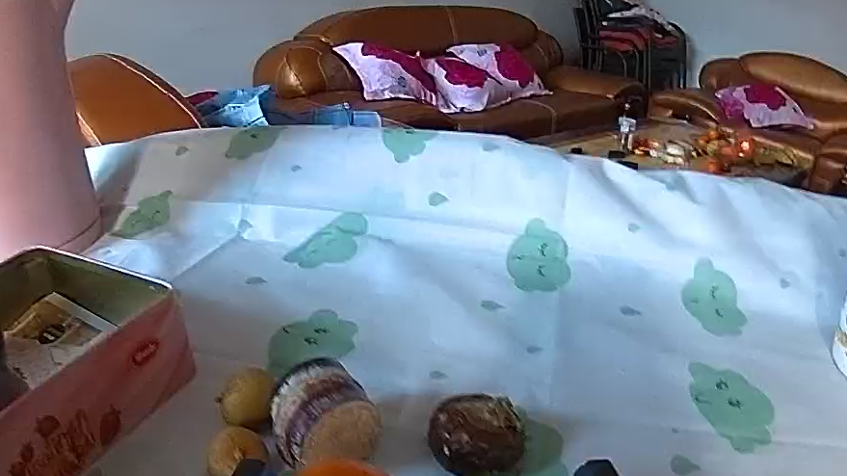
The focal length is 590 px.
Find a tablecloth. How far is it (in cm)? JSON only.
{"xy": [608, 280], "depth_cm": 37.7}
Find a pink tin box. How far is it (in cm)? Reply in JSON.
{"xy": [30, 473], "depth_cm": 19.7}
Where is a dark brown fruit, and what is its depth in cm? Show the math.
Location: (478, 435)
Edge pixels: (427, 436), (527, 436)
Size in pixels = 527 - 427 = 100 px
Actual size ≈ 4.0 cm
Distance = focal length × actual size / size in pixels = 590 × 4.0 / 100 = 23.6 cm
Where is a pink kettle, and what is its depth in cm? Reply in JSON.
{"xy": [1, 117], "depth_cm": 33.2}
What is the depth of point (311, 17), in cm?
269.7
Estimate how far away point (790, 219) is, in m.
0.36
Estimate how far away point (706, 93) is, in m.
3.16
